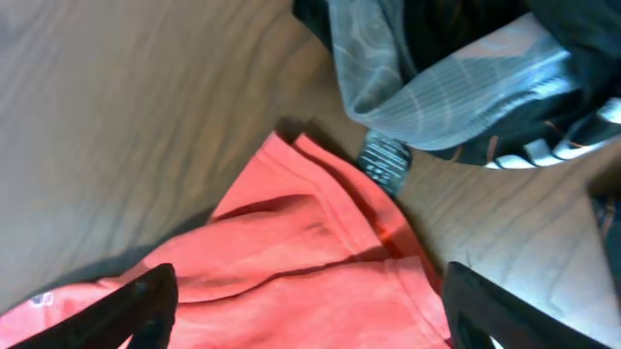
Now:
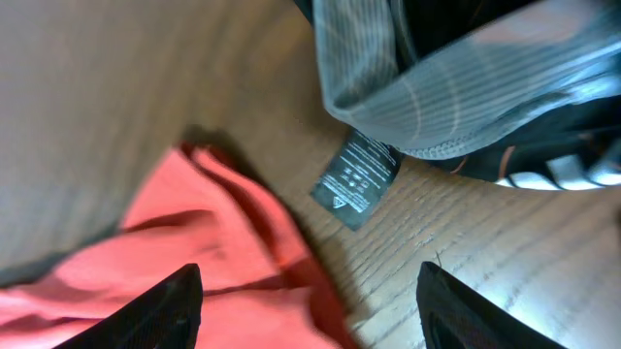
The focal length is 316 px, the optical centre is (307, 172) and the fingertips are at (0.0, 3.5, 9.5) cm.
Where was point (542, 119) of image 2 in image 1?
[515, 112]
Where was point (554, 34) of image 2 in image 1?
[514, 49]
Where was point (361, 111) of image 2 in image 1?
[376, 113]
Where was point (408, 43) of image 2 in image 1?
[409, 60]
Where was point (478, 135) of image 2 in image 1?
[467, 127]
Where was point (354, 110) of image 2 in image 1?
[370, 113]
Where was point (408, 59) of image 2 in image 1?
[410, 72]
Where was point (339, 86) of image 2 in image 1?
[356, 97]
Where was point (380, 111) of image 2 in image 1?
[391, 112]
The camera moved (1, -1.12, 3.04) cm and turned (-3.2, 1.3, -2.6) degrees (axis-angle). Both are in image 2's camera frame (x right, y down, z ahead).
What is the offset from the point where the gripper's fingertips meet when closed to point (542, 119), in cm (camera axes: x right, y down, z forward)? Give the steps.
Match in image 1: (515, 112)
Lens distortion: small
Without the rotation = (515, 112) rotated by (3.2, -1.3, 2.6) degrees = (510, 104)
Parallax in x = 510 - 542 = -32 px
Pixels from centre = 510 - 307 = 203 px
Depth = (focal length × move right - pixels from centre × move ahead) / parallax = (316 × 1 - 203 × 3.04) / (-32) = (316 - 617.12) / (-32) = -301.12 / (-32) = 9.4 cm
Right of the camera = (x - centre x) × depth / focal length = (542 - 307) × 9.4 / 316 = 7.0 cm
Down from the camera = (y - centre y) × depth / focal length = (119 - 172) × 9.4 / 316 = -1.6 cm
From the fingertips = (right, down, depth) - fingertips = (7.0, -1.6, 9.4) - (0.0, 3.5, 9.5) = (7.0, -5.1, -0.1) cm
Between the fingers? no
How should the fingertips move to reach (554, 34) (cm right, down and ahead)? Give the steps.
Match in image 1: (514, 49)
Lens distortion: small
Without the rotation = (514, 49) rotated by (3.2, -1.3, 2.6) degrees = (514, 40)
Parallax in x = 514 - 554 = -40 px
Pixels from centre = 514 - 307 = 207 px
Depth = (focal length × move right - pixels from centre × move ahead) / parallax = (316 × 1 - 207 × 3.04) / (-40) = (316 - 629.28) / (-40) = -313.28 / (-40) = 7.8 cm
Right of the camera = (x - centre x) × depth / focal length = (554 - 307) × 7.8 / 316 = 6.1 cm
Down from the camera = (y - centre y) × depth / focal length = (34 - 172) × 7.8 / 316 = -3.4 cm
From the fingertips = (right, down, depth) - fingertips = (6.1, -3.4, 7.8) - (0.0, 3.5, 9.5) = (6.1, -6.9, -1.7) cm
Between the fingers? no
